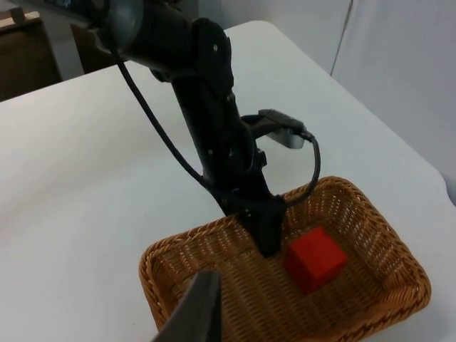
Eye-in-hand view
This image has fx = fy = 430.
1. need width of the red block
68 millimetres.
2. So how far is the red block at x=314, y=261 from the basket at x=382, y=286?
105 millimetres.
